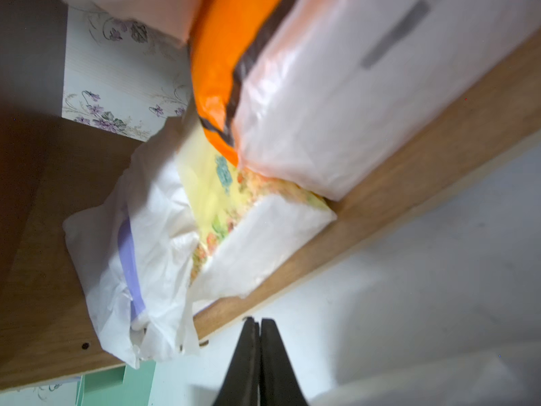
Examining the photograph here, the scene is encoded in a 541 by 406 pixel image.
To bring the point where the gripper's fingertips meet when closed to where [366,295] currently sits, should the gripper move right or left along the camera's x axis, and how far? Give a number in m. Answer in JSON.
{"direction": "right", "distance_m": 0.054}

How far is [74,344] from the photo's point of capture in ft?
0.545

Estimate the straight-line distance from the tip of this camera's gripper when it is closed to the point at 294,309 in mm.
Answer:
59

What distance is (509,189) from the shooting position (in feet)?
0.285

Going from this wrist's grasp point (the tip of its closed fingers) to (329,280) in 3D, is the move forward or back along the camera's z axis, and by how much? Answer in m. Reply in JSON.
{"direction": "forward", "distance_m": 0.038}

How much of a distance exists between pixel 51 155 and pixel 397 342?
33.0 centimetres

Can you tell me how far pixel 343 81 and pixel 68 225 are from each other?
0.818 feet

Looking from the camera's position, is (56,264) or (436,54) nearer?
(436,54)

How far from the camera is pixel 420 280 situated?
0.336 ft

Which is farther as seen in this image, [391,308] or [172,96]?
[172,96]

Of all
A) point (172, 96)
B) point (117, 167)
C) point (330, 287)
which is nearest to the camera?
point (330, 287)

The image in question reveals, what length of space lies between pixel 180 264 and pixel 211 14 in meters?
0.100

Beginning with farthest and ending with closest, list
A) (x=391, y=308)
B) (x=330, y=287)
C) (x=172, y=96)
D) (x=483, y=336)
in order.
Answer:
(x=172, y=96) → (x=330, y=287) → (x=391, y=308) → (x=483, y=336)

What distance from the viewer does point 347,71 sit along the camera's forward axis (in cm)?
6.1

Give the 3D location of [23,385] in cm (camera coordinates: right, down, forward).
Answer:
(-16.7, 11.5, 14.1)

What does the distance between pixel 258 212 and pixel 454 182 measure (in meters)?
0.068

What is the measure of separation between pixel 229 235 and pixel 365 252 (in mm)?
71

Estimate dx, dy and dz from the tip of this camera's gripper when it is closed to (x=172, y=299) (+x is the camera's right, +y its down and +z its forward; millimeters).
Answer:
(-45, -2, 22)

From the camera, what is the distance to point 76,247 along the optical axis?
189 millimetres

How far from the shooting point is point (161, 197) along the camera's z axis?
0.124m

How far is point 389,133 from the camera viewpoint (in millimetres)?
84

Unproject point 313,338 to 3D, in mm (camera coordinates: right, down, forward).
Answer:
(24, 74, 136)

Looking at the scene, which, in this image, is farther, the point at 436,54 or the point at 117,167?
the point at 117,167

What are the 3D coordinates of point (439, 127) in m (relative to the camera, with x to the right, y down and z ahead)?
(0.058, -0.025, 0.084)

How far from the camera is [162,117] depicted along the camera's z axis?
45.5 centimetres

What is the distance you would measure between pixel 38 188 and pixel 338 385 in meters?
0.289

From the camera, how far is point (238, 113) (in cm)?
6.6
